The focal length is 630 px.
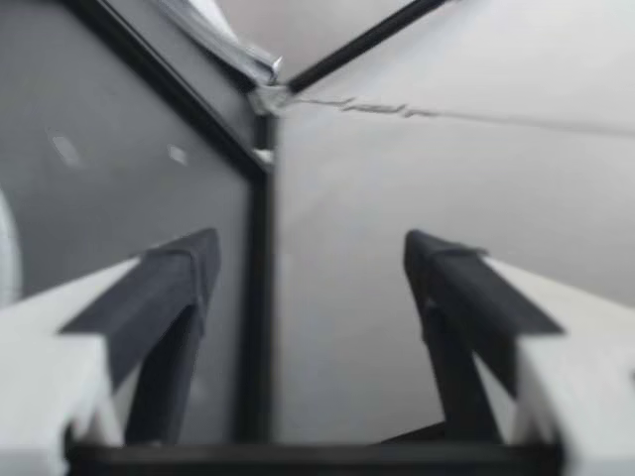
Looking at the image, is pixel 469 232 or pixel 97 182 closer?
pixel 97 182

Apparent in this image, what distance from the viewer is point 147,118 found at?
2.264 feet

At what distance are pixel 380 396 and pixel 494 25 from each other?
0.517 meters

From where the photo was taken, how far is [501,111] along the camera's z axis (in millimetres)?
759

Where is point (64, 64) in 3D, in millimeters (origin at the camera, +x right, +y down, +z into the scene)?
(-236, -173, 598)

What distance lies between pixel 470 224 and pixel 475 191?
44mm

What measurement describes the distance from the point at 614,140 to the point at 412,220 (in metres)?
0.232

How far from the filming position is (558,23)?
30.73 inches

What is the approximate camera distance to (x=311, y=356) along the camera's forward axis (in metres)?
0.726

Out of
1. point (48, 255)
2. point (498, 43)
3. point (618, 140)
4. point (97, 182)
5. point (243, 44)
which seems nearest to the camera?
point (48, 255)

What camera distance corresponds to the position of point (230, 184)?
805mm

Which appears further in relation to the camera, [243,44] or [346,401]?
[243,44]

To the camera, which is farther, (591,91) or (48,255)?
(591,91)

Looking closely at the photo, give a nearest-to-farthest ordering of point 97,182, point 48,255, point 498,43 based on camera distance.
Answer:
point 48,255 < point 97,182 < point 498,43

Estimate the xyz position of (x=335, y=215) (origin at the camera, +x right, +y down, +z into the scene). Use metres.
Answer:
(0.028, -0.041, 0.827)

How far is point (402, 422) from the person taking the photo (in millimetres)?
627

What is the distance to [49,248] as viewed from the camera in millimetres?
478

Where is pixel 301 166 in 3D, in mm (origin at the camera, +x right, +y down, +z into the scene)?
(-19, -117, 918)

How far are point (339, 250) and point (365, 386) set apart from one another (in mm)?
188

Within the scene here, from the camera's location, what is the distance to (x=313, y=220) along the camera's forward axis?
845 mm

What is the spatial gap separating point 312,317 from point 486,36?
441 mm

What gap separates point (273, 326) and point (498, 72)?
0.423m

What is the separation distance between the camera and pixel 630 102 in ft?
2.180
